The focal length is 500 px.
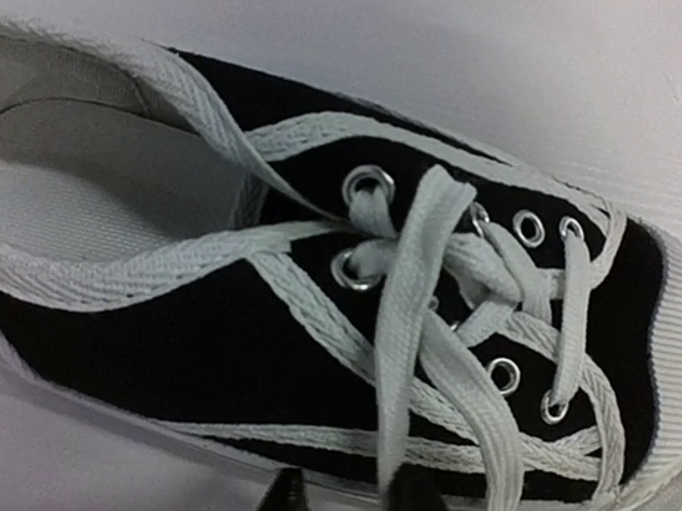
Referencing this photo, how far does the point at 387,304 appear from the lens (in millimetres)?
78

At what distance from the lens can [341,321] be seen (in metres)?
0.080

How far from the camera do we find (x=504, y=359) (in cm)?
10.1

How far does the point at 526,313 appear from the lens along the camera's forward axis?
10.3 centimetres

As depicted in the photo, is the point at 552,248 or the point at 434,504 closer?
the point at 434,504

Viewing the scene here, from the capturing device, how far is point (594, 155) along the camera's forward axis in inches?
7.26

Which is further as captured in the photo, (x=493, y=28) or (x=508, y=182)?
(x=493, y=28)

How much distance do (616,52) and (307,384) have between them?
227 millimetres

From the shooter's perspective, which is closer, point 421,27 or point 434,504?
point 434,504

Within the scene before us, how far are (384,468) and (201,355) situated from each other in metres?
0.040

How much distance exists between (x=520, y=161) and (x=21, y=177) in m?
0.163

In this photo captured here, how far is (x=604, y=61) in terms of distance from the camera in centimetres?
20.7

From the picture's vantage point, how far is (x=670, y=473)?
107 mm

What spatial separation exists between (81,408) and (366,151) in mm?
107

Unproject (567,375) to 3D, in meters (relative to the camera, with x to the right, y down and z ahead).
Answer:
(0.050, 0.027, 0.101)

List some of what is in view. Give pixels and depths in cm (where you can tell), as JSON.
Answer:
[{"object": "white lace", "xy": [406, 313]}, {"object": "shoe", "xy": [194, 344], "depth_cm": 7.8}]

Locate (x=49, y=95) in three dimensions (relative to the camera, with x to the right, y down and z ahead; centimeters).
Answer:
(-7.4, -3.9, 10.8)

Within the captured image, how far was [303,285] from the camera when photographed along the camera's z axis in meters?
0.079
